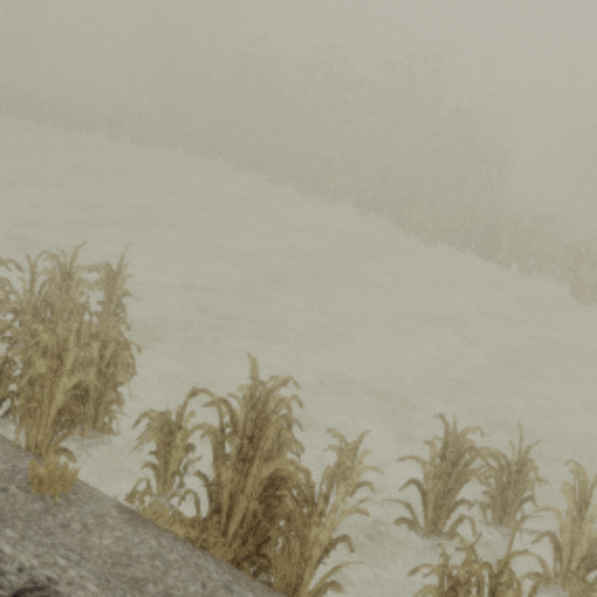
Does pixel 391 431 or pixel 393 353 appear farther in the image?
pixel 393 353

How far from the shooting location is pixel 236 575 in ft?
18.8

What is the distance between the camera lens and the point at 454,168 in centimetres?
3227

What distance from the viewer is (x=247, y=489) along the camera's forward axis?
615 centimetres

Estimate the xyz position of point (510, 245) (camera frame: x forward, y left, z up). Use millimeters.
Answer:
(21223, -6092, 1782)

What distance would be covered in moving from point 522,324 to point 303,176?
1282 cm

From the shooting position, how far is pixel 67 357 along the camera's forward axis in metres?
6.75

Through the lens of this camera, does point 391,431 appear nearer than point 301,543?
No

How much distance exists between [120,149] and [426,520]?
3020 cm

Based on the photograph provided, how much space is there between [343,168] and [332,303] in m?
13.3

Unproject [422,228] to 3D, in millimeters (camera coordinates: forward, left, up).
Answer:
(23043, -3952, 2476)

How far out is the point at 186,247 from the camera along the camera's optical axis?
60.4 feet

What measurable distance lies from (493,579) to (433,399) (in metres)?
6.78

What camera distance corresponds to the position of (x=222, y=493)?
6224mm

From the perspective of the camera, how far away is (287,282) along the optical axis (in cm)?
1692

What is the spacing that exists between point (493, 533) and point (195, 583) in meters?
4.12

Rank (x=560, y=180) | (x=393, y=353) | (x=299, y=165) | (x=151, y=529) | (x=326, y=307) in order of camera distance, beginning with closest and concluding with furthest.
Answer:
(x=151, y=529), (x=393, y=353), (x=326, y=307), (x=299, y=165), (x=560, y=180)

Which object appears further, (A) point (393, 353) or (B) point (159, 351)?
(A) point (393, 353)

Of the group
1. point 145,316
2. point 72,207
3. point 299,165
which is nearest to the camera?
point 145,316

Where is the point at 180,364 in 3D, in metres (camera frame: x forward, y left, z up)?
(11.18, 1.98, -1.02)

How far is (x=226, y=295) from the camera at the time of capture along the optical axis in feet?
49.3
